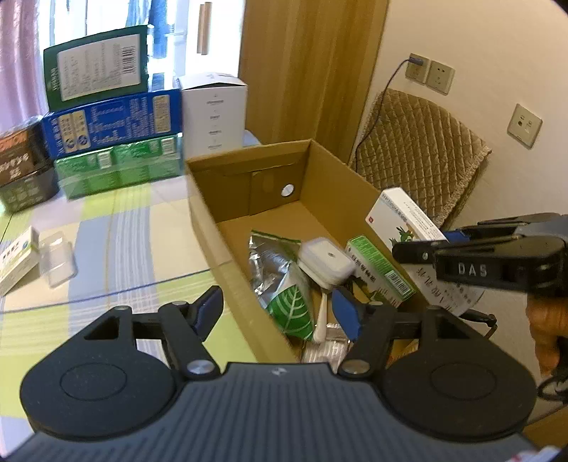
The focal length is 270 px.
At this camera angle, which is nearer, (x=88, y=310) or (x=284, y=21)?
(x=88, y=310)

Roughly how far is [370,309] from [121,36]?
488 millimetres

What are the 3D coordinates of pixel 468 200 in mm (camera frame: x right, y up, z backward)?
(548, 78, -625)

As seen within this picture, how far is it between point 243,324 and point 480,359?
250 millimetres

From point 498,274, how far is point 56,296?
0.48m

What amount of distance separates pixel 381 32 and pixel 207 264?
0.91 metres

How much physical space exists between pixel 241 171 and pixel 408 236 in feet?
0.86

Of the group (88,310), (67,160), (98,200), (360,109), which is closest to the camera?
(88,310)

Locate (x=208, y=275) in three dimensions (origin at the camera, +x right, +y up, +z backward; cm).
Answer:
(-9.9, -6.7, -35.8)

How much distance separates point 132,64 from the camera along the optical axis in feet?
1.09

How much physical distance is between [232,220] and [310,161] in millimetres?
165

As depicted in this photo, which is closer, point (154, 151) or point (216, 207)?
point (216, 207)

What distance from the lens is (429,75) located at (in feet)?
2.00

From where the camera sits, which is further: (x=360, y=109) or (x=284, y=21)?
(x=360, y=109)

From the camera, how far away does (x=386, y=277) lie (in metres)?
0.32

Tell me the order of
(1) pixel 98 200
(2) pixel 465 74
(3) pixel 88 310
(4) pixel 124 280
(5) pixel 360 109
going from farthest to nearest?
(5) pixel 360 109 → (2) pixel 465 74 → (1) pixel 98 200 → (4) pixel 124 280 → (3) pixel 88 310

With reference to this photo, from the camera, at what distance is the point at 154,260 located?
14.26 inches

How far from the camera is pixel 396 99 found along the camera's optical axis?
0.70 metres

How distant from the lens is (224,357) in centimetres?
27.5

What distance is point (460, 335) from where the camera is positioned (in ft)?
0.23

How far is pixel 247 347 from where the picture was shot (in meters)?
0.29

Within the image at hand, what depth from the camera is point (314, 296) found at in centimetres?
34.2

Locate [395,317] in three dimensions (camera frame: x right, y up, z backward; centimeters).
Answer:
(4.4, -3.4, -8.9)
